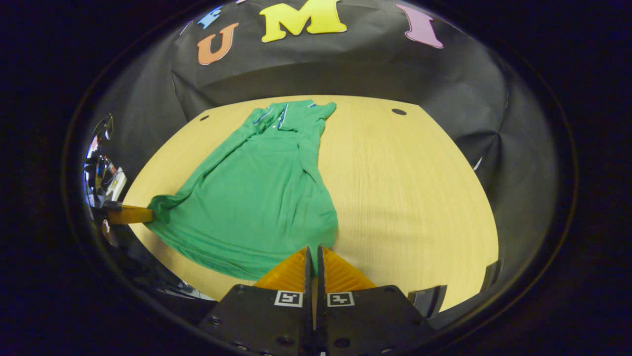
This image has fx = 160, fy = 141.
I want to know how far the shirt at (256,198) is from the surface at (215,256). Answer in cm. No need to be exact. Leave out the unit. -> 13
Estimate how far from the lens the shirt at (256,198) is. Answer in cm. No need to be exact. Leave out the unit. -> 25
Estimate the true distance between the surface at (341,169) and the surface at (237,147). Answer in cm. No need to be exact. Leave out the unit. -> 26
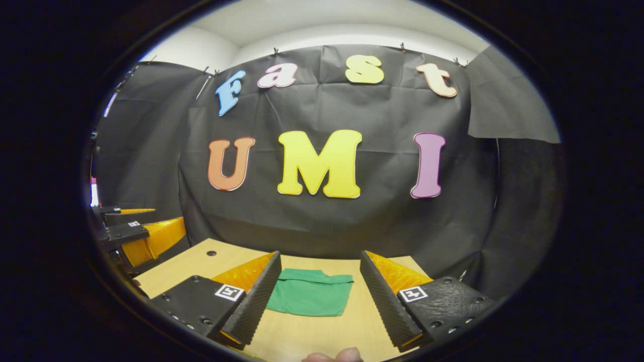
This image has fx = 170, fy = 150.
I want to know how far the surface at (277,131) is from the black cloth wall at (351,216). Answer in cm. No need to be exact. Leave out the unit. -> 53
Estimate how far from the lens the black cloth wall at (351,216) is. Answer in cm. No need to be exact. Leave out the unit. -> 64
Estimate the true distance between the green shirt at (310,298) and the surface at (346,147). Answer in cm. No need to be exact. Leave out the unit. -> 66
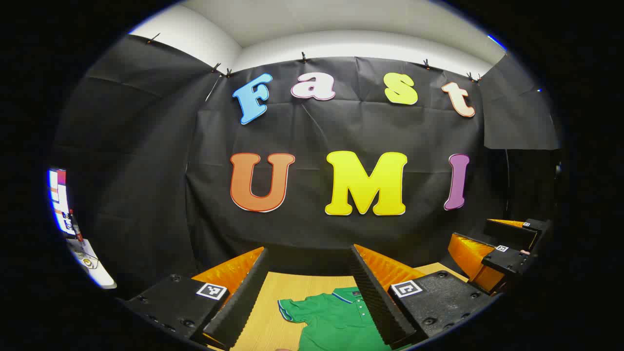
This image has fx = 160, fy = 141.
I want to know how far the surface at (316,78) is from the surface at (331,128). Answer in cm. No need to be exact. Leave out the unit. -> 32
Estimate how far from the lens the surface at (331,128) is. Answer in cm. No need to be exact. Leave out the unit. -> 60
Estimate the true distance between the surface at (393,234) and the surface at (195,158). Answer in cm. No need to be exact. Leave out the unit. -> 101
